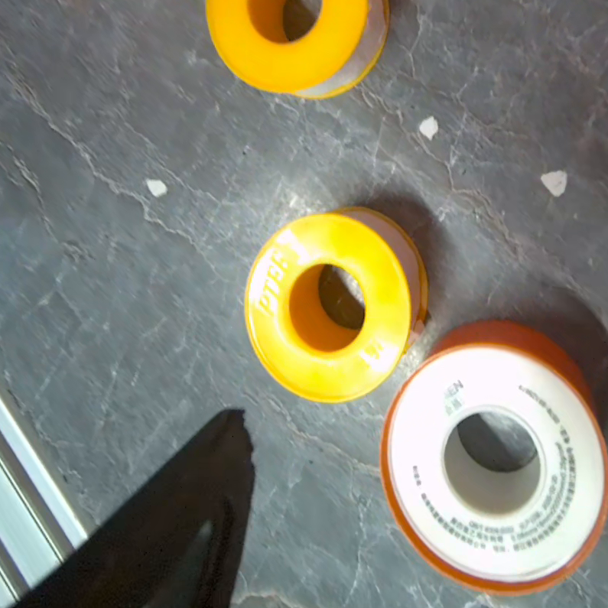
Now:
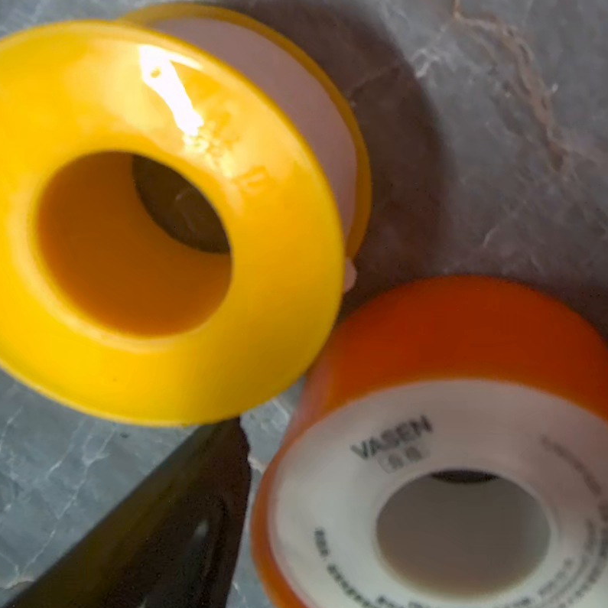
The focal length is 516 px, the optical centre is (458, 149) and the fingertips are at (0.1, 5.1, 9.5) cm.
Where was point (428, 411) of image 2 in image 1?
[460, 376]
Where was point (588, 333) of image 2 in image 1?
[552, 344]
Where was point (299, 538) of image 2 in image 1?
[404, 472]
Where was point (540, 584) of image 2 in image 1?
[541, 500]
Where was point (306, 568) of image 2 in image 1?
[409, 494]
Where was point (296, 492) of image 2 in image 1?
[399, 439]
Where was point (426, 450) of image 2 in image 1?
[462, 400]
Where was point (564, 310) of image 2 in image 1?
[537, 333]
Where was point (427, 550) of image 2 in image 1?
[476, 483]
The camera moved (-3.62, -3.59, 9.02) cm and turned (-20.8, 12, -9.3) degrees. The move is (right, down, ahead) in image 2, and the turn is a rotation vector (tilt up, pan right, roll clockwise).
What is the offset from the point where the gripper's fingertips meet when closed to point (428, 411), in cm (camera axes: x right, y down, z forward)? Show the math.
In image 1: (460, 376)
Lens distortion: small
With the camera's turn undone = (460, 376) rotated by (20.8, -12, 9.3) degrees = (334, 168)
Parallax in y = 168 - 411 = -243 px
Pixels from centre = 168 - 149 = 19 px
Depth = (focal length × move down - pixels from centre × move ahead) / parallax = (516 × (-3.59) - 19 × 9.02) / (-243) = (-1852.44 - 171.38) / (-243) = -2023.82 / (-243) = 8.3 cm
Right of the camera ≈ -0.5 cm
Down from the camera ≈ 4.0 cm
From the fingertips = (right, down, depth) - fingertips = (-0.5, 4.0, 8.3) - (0.1, 5.1, 9.5) = (-0.6, -1.1, -1.2) cm
Between the fingers? maybe
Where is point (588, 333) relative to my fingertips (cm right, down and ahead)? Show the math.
In image 1: (552, 344)
Lens distortion: small
With the camera's turn undone = (552, 344) rotated by (20.8, -12, 9.3) degrees = (424, 150)
Parallax in y = 150 - 333 = -183 px
Pixels from centre = 150 - 149 = 1 px
Depth = (focal length × move down - pixels from centre × move ahead) / parallax = (516 × (-3.59) - 1 × 9.02) / (-183) = (-1852.44 - 9.02) / (-183) = -1861.46 / (-183) = 10.2 cm
Right of the camera ≈ 2.6 cm
Down from the camera ≈ 3.4 cm
From the fingertips = (right, down, depth) - fingertips = (2.6, 3.4, 10.2) - (0.1, 5.1, 9.5) = (2.5, -1.7, 0.7) cm
Between the fingers? maybe
